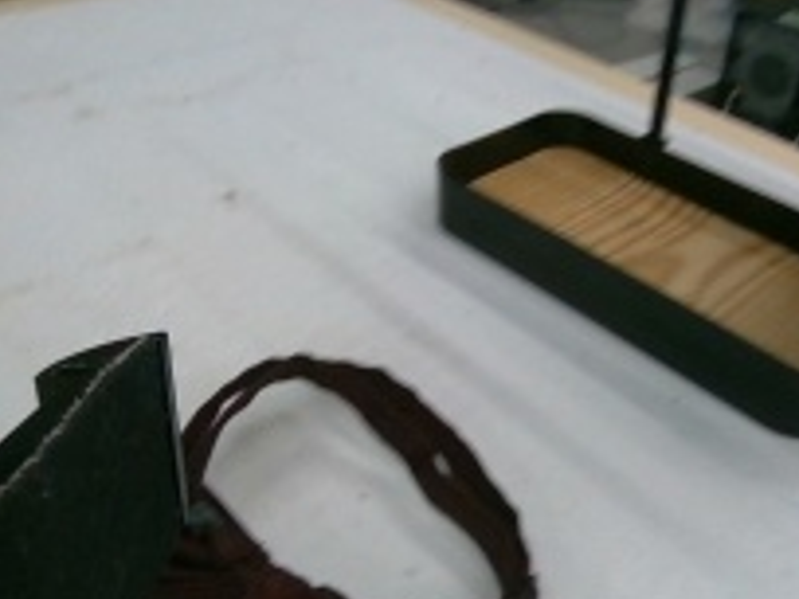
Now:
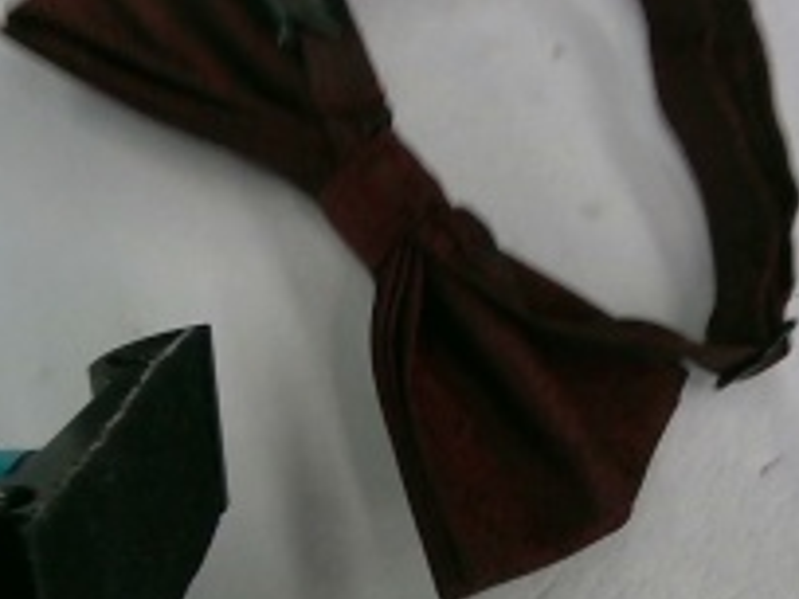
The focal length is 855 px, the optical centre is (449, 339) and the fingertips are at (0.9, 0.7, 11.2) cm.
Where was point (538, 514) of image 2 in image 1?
out of view
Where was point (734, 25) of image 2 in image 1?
[447, 444]
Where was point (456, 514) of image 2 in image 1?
out of view
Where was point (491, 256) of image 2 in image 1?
out of view
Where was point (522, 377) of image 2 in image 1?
out of view
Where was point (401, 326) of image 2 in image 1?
out of view
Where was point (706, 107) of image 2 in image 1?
[450, 491]
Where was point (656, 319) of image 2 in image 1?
out of view
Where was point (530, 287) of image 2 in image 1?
out of view
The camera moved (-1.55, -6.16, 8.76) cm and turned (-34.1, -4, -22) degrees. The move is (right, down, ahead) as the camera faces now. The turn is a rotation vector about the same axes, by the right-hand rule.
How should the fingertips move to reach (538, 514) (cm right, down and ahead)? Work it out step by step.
Same point in image 1: out of view, so can't triangulate
Depth: about 12.6 cm
Right of the camera = (x - centre x) * depth / focal length = (538 - 449) * 12.6 / 855 = 1.3 cm
Down from the camera = (y - centre y) * depth / focal length = (514 - 339) * 12.6 / 855 = 2.6 cm
From the fingertips = (right, down, depth) - fingertips = (1.3, 2.6, 12.6) - (0.9, 0.7, 11.2) = (0.4, 1.9, 1.4) cm
Between the fingers? no
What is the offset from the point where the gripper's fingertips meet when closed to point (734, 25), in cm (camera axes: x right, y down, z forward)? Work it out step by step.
Same point in image 1: (447, 444)
Lens distortion: small
Corrected for the turn = (447, 444) rotated by (34.1, 4, 22) degrees = (574, -82)
Shift in x = 574 - 734 = -160 px
Pixels from centre = 574 - 449 = 125 px
Depth = (focal length * move right - pixels from centre * move ahead) / shift = (855 * (-1.55) - 125 * 8.76) / (-160) = (-1325.25 - 1095) / (-160) = -2420.25 / (-160) = 15.1 cm
Right of the camera = (x - centre x) * depth / focal length = (734 - 449) * 15.1 / 855 = 5.0 cm
Down from the camera = (y - centre y) * depth / focal length = (25 - 339) * 15.1 / 855 = -5.5 cm
From the fingertips = (right, down, depth) - fingertips = (5.0, -5.5, 15.1) - (0.9, 0.7, 11.2) = (4.1, -6.2, 3.9) cm
Between the fingers? no
